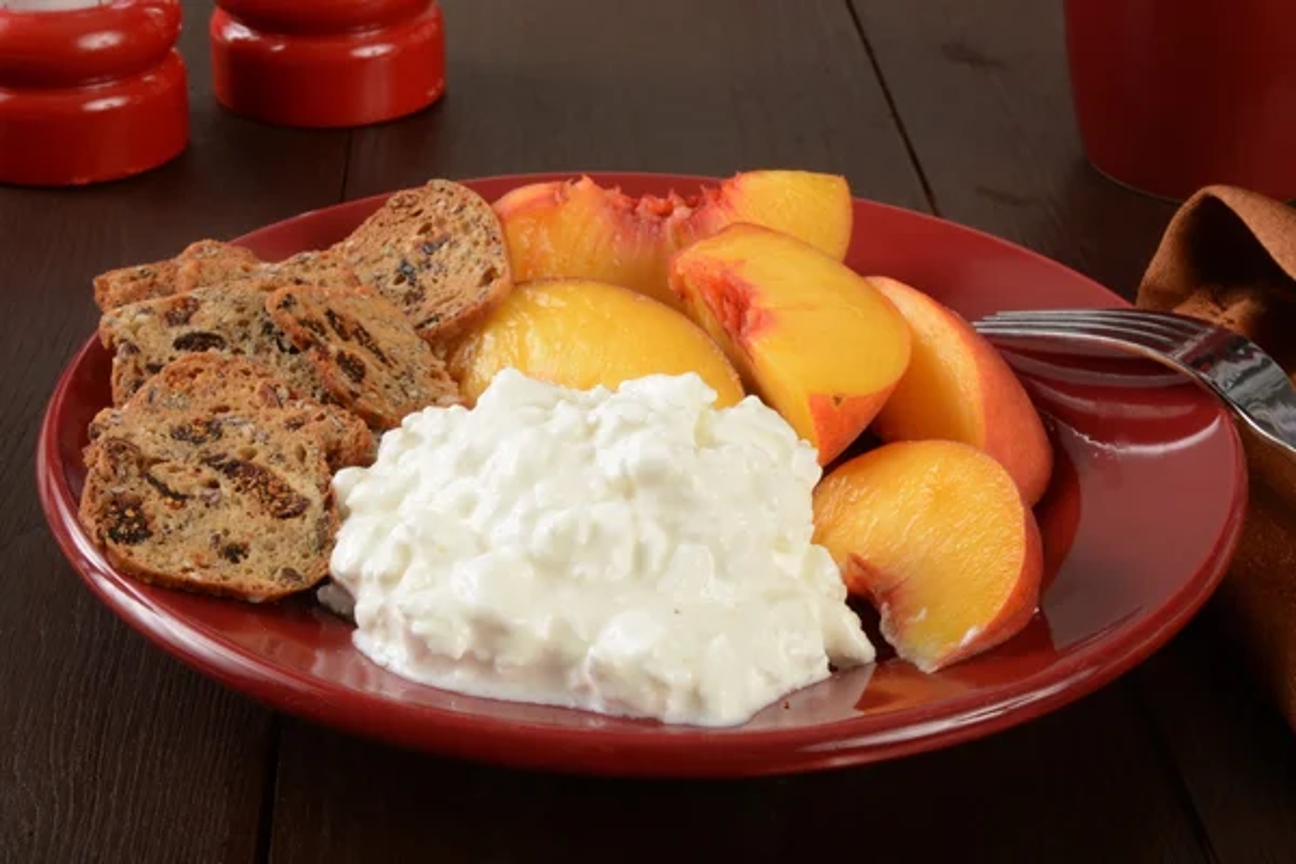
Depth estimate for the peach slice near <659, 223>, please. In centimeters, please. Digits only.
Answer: 57
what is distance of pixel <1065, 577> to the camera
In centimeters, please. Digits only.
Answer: 47
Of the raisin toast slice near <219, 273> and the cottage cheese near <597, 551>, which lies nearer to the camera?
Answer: cottage cheese
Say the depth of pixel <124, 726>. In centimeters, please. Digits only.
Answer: 47
